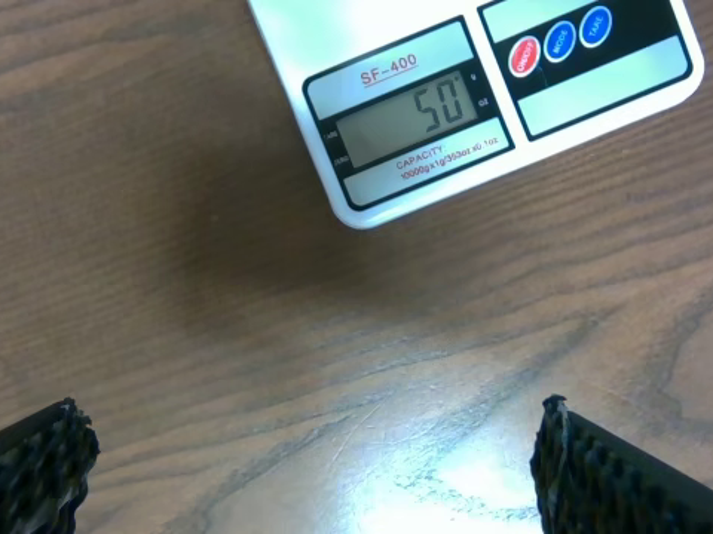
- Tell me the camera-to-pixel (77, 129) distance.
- About 201 millimetres.
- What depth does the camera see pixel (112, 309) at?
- About 195 millimetres.
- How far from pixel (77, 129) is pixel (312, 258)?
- About 118 millimetres.
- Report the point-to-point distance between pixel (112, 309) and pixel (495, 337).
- About 159 millimetres.
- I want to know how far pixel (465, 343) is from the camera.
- About 198 millimetres.
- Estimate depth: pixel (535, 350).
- About 199 millimetres.
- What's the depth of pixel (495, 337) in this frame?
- About 199 millimetres.
